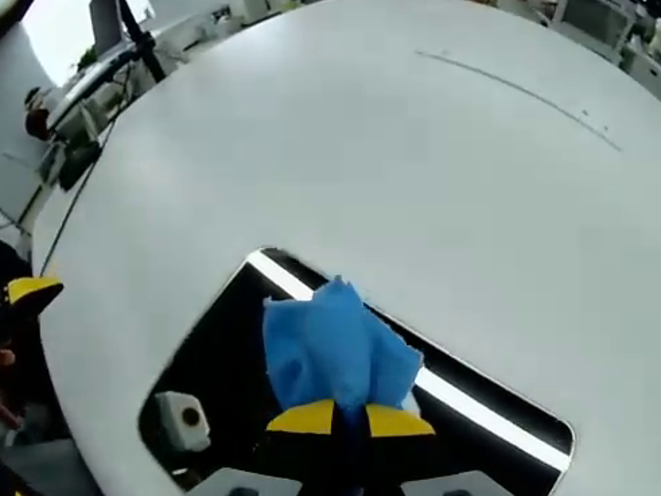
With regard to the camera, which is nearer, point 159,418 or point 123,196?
point 159,418

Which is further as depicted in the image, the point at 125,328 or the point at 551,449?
the point at 125,328

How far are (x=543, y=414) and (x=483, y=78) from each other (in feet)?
1.15

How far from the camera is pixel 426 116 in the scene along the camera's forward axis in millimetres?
234

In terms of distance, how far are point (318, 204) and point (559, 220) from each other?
0.18m

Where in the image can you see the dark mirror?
(482, 411)

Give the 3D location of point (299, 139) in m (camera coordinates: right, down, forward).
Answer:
(-0.027, -0.096, 0.239)

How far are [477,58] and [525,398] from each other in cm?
41.7

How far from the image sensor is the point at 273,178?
218mm

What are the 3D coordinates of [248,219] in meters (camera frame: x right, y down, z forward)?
(-0.060, -0.022, 0.202)

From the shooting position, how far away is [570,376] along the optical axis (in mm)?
112

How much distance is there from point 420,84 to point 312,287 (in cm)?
25.5

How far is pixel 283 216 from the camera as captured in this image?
197 mm

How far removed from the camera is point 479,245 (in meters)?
0.16

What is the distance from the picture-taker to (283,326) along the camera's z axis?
0.457 ft

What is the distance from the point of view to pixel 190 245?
200mm

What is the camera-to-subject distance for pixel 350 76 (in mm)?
291

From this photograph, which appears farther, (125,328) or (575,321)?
(125,328)
